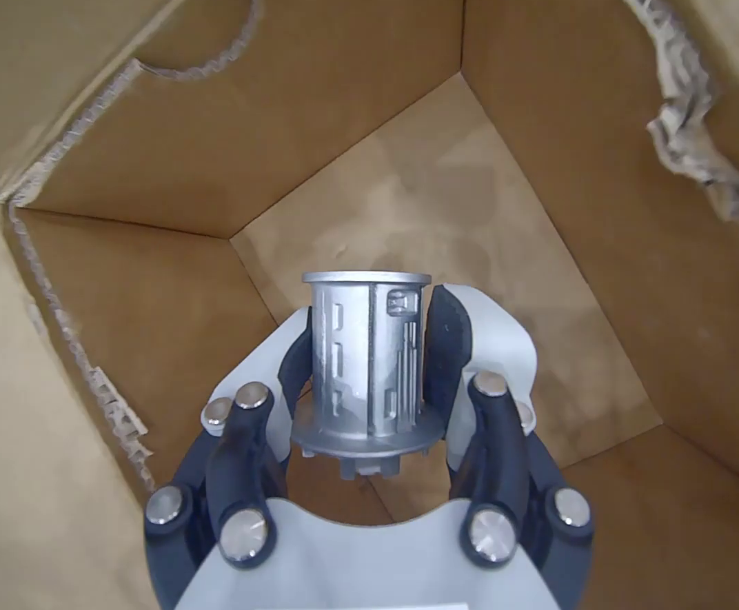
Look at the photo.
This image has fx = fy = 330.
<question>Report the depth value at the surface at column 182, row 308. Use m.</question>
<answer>Its depth is about 0.203 m.</answer>
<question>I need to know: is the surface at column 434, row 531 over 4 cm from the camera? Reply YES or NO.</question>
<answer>YES</answer>
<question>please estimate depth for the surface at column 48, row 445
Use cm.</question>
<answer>It's about 13.6 cm away.</answer>
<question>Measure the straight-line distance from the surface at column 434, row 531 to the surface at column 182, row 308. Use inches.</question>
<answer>The distance is about 7.5 in.</answer>
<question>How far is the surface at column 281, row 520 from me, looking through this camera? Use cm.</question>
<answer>It's about 6.8 cm away.</answer>
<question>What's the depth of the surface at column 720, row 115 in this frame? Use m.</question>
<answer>0.074 m, roughly.</answer>
